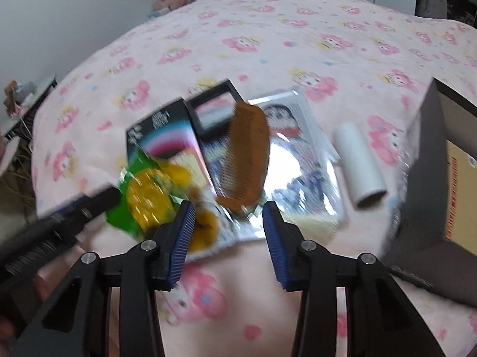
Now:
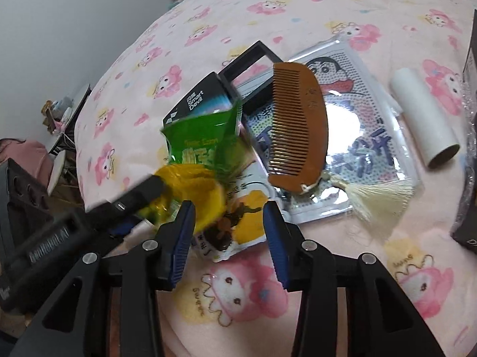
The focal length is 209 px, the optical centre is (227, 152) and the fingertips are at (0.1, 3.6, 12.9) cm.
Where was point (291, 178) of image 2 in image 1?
[235, 201]
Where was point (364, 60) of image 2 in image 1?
[315, 110]
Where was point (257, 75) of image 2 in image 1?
[218, 108]
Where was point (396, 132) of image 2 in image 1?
[329, 175]
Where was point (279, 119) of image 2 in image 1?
[230, 151]
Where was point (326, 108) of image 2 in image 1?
[270, 148]
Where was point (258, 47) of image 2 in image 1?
[225, 84]
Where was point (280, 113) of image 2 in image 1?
[233, 146]
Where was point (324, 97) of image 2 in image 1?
[271, 138]
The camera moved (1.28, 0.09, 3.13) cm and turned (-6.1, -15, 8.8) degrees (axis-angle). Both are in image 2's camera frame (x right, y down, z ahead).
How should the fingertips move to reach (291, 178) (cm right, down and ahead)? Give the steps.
Match in image 1: (235, 201)
Lens distortion: small
Without the rotation = (235, 201) rotated by (6.1, 15, -8.8) degrees = (297, 174)
Shift in x = 297 - 291 = 6 px, too small to triangulate
Depth by eye ≈ 15.3 cm
Right of the camera ≈ 4.8 cm
Down from the camera ≈ 2.0 cm
Offset = (right, down, depth) - fingertips = (4.8, 2.0, 15.3) - (0.1, 3.6, 12.9) = (4.7, -1.6, 2.4) cm
Is that point where the fingertips would close? no
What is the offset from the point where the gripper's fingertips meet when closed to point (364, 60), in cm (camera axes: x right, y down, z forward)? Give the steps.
Match in image 1: (315, 110)
Lens distortion: too large to triangulate
Depth by eye ≈ 20.3 cm
Right of the camera ≈ 17.3 cm
Down from the camera ≈ -11.7 cm
Offset = (right, down, depth) - fingertips = (17.3, -11.7, 20.3) - (0.1, 3.6, 12.9) = (17.2, -15.3, 7.4) cm
Is that point where the fingertips would close? no
